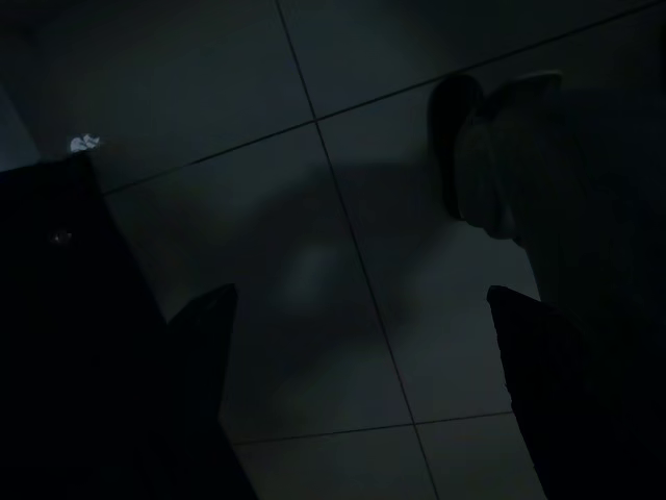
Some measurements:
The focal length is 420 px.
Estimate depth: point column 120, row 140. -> Around 57.6 cm
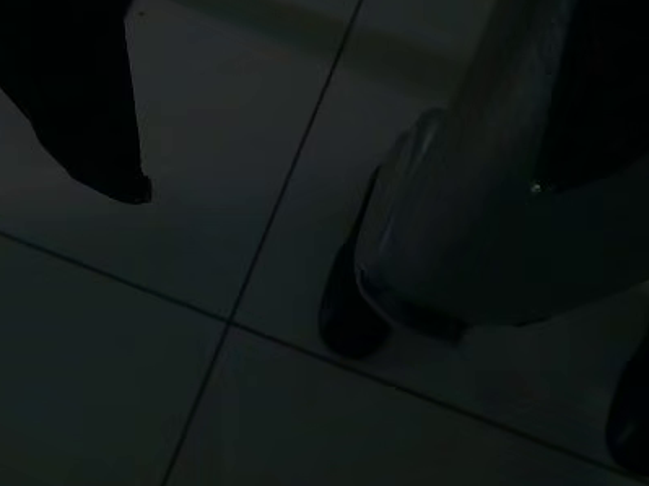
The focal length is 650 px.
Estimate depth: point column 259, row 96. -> Around 60.7 cm
